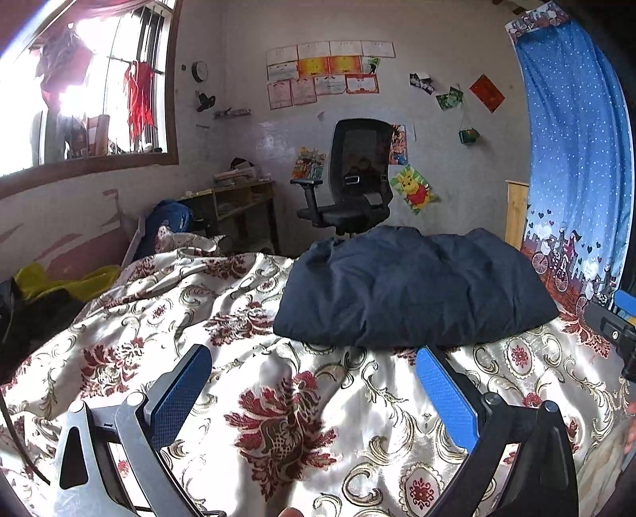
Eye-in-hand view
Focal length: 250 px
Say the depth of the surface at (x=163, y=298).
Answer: Approximately 494 millimeters.
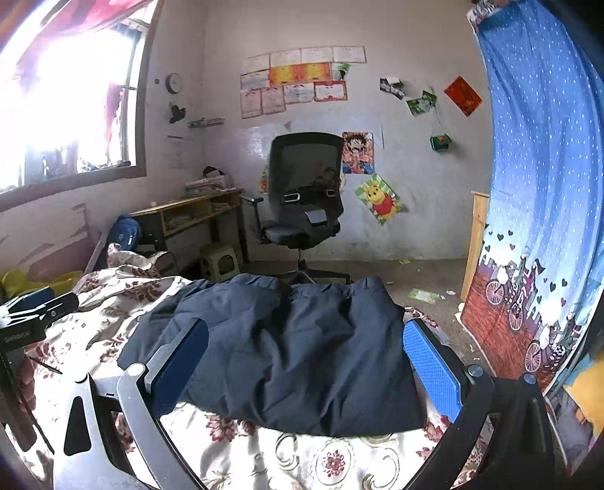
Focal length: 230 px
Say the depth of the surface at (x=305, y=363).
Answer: Approximately 287 millimeters.
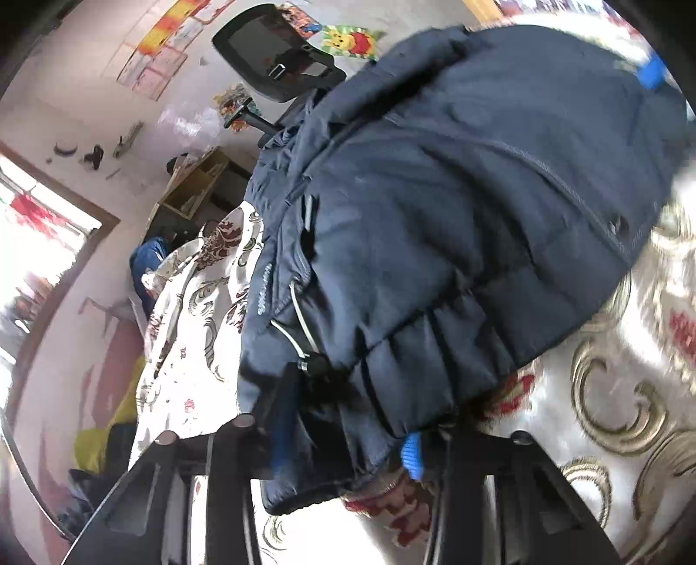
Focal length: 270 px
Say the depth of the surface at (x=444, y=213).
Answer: Approximately 117 millimeters.
